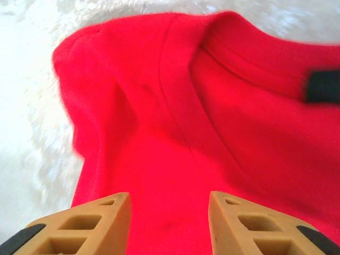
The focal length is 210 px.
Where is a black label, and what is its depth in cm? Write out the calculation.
Location: (322, 86)
Endpoints: (321, 69), (321, 103)
Size in the image = 103 - 69 = 34 px
Actual size ~ 1.8 cm
Distance = focal length * actual size / size in the image = 210 * 1.8 / 34 = 11.1 cm
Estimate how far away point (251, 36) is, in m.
0.12
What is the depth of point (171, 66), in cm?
12.7
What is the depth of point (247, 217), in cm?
7.2
